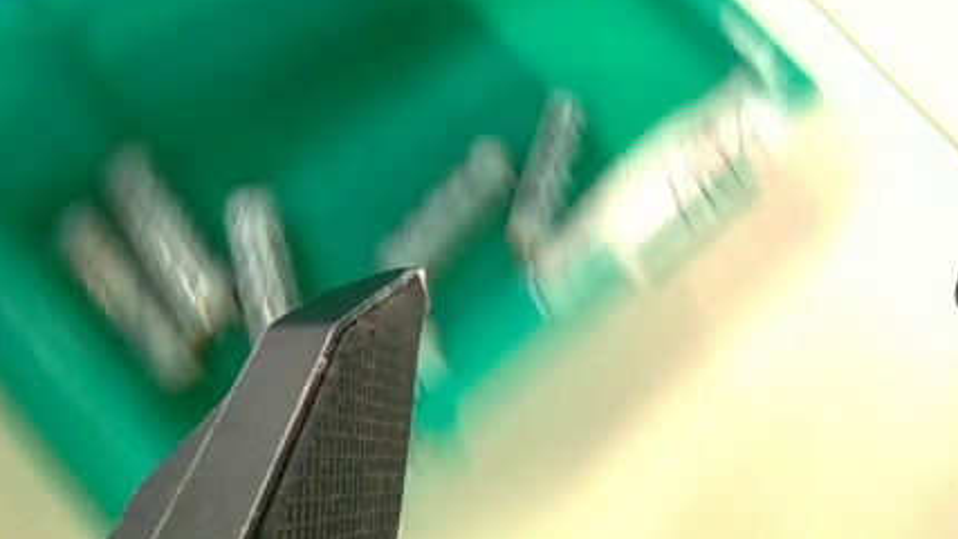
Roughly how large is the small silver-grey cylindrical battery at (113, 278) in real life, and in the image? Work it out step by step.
Real span ≈ 5.4 cm
Edges: (67, 212), (187, 385)
Span in pixels = sqrt((187 - 67)^2 + (385 - 212)^2) = 211 px
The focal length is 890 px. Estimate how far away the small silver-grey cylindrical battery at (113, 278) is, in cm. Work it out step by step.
Depth = focal length * real span / span in pixels = 890 * 5.4 / 211 = 22.8 cm
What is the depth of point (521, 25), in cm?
26.3
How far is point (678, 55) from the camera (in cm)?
23.4
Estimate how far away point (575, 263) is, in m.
0.198
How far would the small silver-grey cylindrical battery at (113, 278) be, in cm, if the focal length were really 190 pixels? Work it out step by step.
Depth = focal length * real span / span in pixels = 190 * 5.4 / 211 = 4.9 cm
